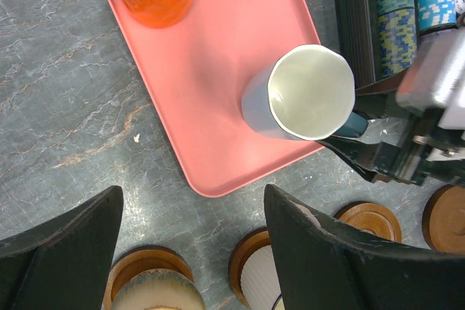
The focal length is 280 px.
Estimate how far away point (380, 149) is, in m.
0.196
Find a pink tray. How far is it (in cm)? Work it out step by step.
Position in the image: (199, 57)
Edges: (154, 103), (315, 31)
Size in pixels = sqrt((315 - 154)^2 + (103 - 31)^2) = 176 px
Real size ≈ 21.9 cm
Distance = focal length * real size / size in pixels = 280 * 21.9 / 176 = 34.8 cm
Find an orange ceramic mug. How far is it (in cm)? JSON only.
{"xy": [157, 17], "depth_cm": 29.3}
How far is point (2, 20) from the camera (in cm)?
30.3
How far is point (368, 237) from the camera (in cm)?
8.0
